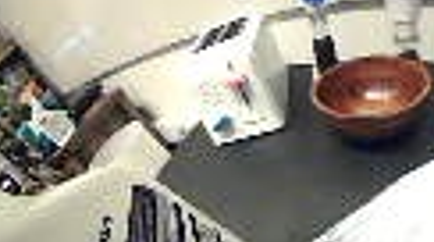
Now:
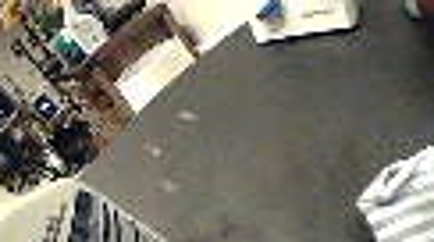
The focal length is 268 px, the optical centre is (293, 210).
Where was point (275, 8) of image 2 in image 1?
[225, 123]
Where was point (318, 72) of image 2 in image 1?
[265, 172]
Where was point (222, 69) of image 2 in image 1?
[194, 170]
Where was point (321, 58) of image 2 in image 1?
[266, 158]
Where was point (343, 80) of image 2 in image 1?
[282, 177]
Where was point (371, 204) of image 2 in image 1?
out of view
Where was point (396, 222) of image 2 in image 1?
out of view
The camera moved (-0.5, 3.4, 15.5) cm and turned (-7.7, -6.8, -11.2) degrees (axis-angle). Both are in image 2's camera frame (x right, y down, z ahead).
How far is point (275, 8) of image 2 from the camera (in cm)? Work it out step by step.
Same point in image 1: (225, 123)
Lens distortion: too large to triangulate
Depth: about 32.3 cm
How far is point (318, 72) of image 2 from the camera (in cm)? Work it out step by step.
Same point in image 1: (265, 172)
Lens distortion: too large to triangulate
Depth: about 30.3 cm
